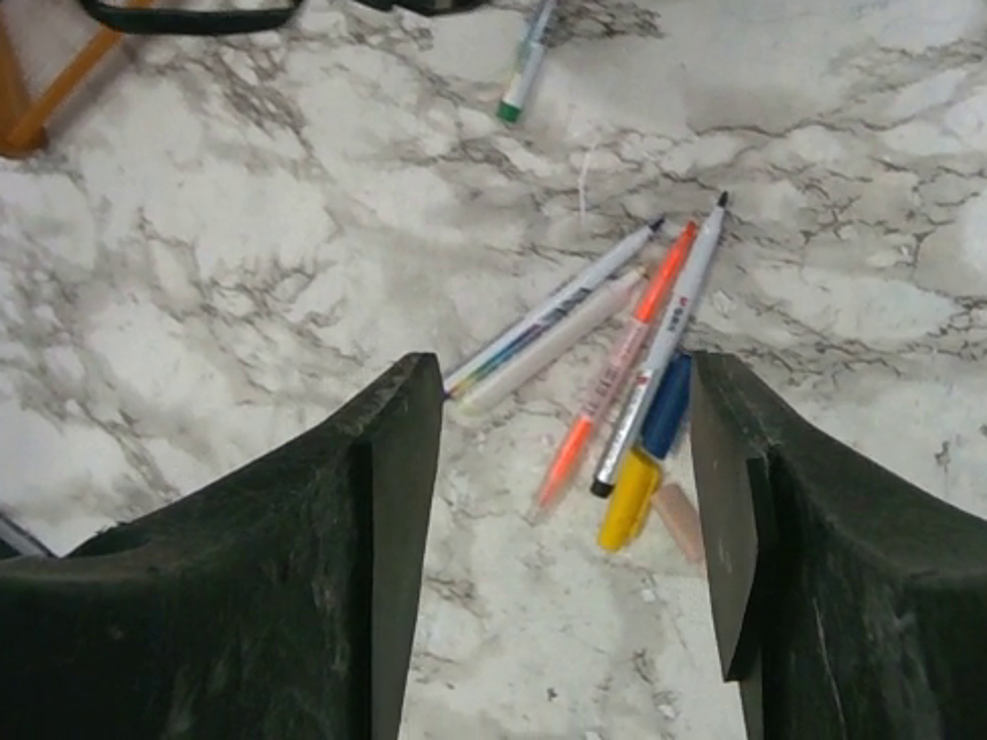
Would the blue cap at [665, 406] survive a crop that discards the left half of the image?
Yes

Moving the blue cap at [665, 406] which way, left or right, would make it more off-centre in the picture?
Right

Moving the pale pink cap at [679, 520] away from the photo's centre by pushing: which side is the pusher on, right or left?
Left

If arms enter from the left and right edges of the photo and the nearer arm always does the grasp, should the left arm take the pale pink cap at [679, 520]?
No

